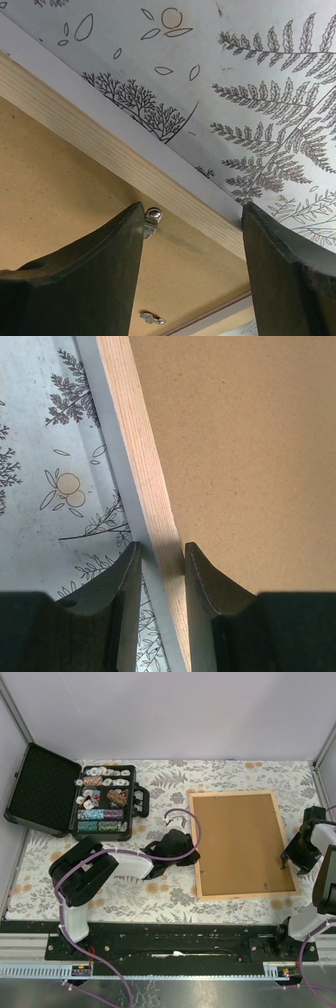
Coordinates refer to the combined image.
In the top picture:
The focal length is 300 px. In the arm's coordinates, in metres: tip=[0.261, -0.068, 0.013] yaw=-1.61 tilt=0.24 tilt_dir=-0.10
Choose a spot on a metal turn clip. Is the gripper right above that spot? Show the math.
Metal turn clip: pixel (152, 217)
Going straight down, the gripper lands at: (192, 208)
Gap right in the image ≈ -0.020 m
Gap up in the image ≈ -0.005 m
Image right, in the arm's axes = (cos(yaw), sin(yaw)) = (cos(-1.61), sin(-1.61)) = (-0.039, -0.999)
Image up, in the arm's axes = (-sin(yaw), cos(yaw)) = (0.999, -0.039)
Move = gap right × image right + gap up × image up = -0.020 × (-0.039, -0.999) + (-0.005) × (0.999, -0.039) = (-0.004, 0.020) m
New position = tip + move = (0.261, -0.068) + (-0.004, 0.020) = (0.257, -0.048) m
Length of the move = √((-0.004)² + 0.020²) = 0.02040 m
Lined up (within 0.02 m)? 0.02040 ≥ 0.02, so no
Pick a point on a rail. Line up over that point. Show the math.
Rail: pixel (55, 115)
Going straight down, the gripper lands at: (192, 208)
Gap right in the image ≈ -0.051 m
Gap up in the image ≈ 0.053 m
Image right, in the arm's axes = (cos(yaw), sin(yaw)) = (cos(-1.61), sin(-1.61)) = (-0.039, -0.999)
Image up, in the arm's axes = (-sin(yaw), cos(yaw)) = (0.999, -0.039)
Move = gap right × image right + gap up × image up = -0.051 × (-0.039, -0.999) + 0.053 × (0.999, -0.039) = (0.055, 0.049) m
New position = tip + move = (0.261, -0.068) + (0.055, 0.049) = (0.316, -0.019) m
Length of the move = √(0.055² + 0.049²) = 0.074 m
Lined up already (within 0.02 m)? 0.074 ≥ 0.02, so no
